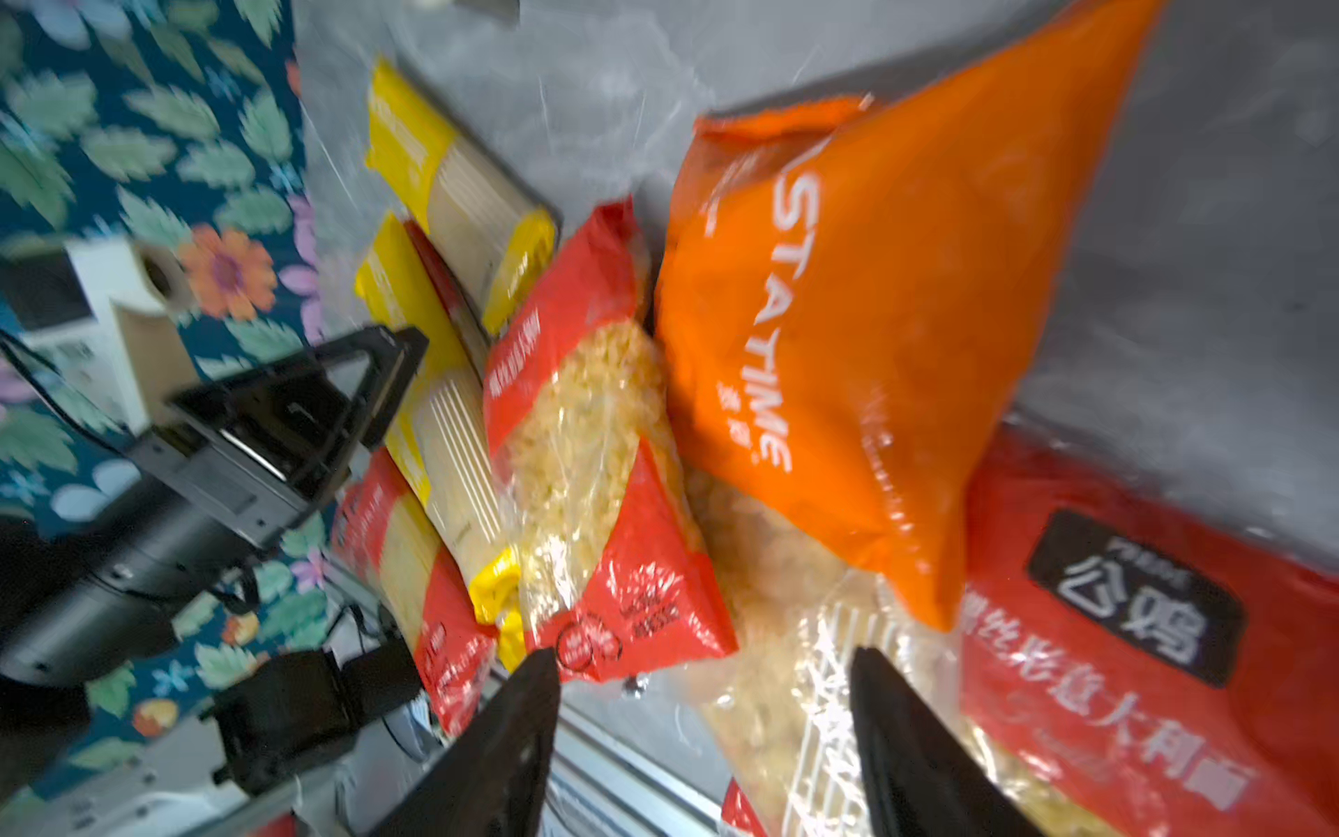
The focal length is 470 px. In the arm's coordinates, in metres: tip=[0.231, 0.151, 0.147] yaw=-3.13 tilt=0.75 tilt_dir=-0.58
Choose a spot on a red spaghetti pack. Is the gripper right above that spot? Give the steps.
Red spaghetti pack: at (621, 597)
Going straight down, the gripper lands at: (837, 558)
Offset right in the picture ≈ -0.078 m
Offset up in the picture ≈ -0.027 m
Picture right, in the arm's axes = (cos(yaw), sin(yaw)) = (cos(-3.13), sin(-3.13)) = (-1.000, -0.012)
Picture up, in the arm's axes = (-sin(yaw), cos(yaw)) = (0.012, -1.000)
Move = offset right × picture right + offset up × picture up = -0.078 × (-1.000, -0.012) + (-0.027) × (0.012, -1.000) = (0.078, 0.028) m
Goal = tip + move = (0.231, 0.151) + (0.078, 0.028) = (0.309, 0.179) m
Length of the move = √(0.078² + 0.028²) = 0.083 m
Lined up (within 0.02 m)? 0.083 ≥ 0.02, so no
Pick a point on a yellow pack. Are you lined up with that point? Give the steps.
Yellow pack: at (490, 231)
Going straight down, the gripper lands at: (837, 558)
Offset right in the picture ≈ -0.258 m
Offset up in the picture ≈ 0.147 m
Picture right, in the arm's axes = (cos(yaw), sin(yaw)) = (cos(-3.13), sin(-3.13)) = (-1.000, -0.012)
Picture up, in the arm's axes = (-sin(yaw), cos(yaw)) = (0.012, -1.000)
Move = offset right × picture right + offset up × picture up = -0.258 × (-1.000, -0.012) + 0.147 × (0.012, -1.000) = (0.260, -0.144) m
Goal = tip + move = (0.231, 0.151) + (0.260, -0.144) = (0.491, 0.007) m
Length of the move = √(0.260² + (-0.144)²) = 0.297 m
Lined up (within 0.02 m)? 0.297 ≥ 0.02, so no
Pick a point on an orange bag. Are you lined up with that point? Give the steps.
Orange bag: at (872, 224)
Going straight down, the gripper lands at: (837, 558)
Offset right in the picture ≈ 0.011 m
Offset up in the picture ≈ 0.097 m
Picture right, in the arm's axes = (cos(yaw), sin(yaw)) = (cos(-3.13), sin(-3.13)) = (-1.000, -0.012)
Picture up, in the arm's axes = (-sin(yaw), cos(yaw)) = (0.012, -1.000)
Move = offset right × picture right + offset up × picture up = 0.011 × (-1.000, -0.012) + 0.097 × (0.012, -1.000) = (-0.010, -0.097) m
Goal = tip + move = (0.231, 0.151) + (-0.010, -0.097) = (0.221, 0.054) m
Length of the move = √((-0.010)² + (-0.097)²) = 0.098 m
Lined up (within 0.02 m)? 0.098 ≥ 0.02, so no
